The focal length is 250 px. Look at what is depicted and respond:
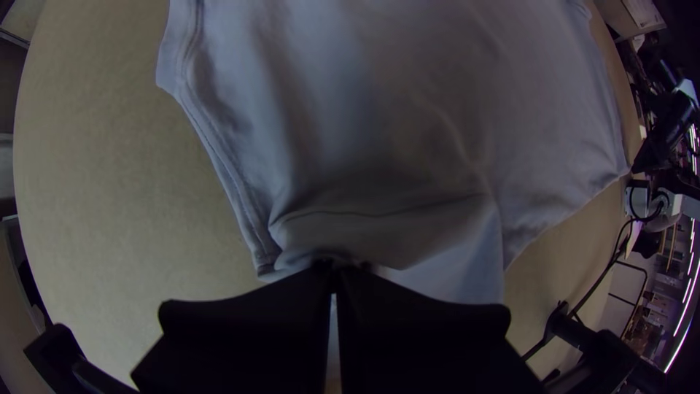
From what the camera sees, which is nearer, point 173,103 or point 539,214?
point 173,103

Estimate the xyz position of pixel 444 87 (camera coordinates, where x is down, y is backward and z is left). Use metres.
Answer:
(-0.076, -0.147, -0.075)

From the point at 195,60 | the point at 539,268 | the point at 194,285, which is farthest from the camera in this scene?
the point at 539,268

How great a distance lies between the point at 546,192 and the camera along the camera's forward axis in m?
0.16

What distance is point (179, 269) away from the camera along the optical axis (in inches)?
5.50

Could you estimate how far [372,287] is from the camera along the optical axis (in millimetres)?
69

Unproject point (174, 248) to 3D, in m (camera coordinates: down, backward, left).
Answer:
(0.032, -0.138, 0.104)

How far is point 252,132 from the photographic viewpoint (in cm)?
13.1

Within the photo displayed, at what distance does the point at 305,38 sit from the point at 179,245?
15.1cm

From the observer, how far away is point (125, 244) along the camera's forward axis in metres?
0.13

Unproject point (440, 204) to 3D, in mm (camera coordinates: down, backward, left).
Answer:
(3, -148, -67)

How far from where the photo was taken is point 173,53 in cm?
11.8

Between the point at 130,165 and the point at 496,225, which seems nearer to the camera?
the point at 130,165

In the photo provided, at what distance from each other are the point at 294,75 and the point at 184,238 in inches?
4.71

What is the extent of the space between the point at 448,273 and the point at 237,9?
22.9 centimetres

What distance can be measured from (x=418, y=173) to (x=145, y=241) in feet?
0.61

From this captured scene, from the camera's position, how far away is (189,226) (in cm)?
13.9

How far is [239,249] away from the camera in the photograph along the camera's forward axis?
0.14 meters

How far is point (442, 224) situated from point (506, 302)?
0.12 metres

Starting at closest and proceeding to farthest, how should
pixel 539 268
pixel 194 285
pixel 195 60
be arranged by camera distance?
pixel 195 60 → pixel 194 285 → pixel 539 268

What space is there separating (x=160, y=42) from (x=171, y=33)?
0.01m

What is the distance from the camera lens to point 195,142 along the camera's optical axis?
0.14 metres

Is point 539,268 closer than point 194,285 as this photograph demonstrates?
No
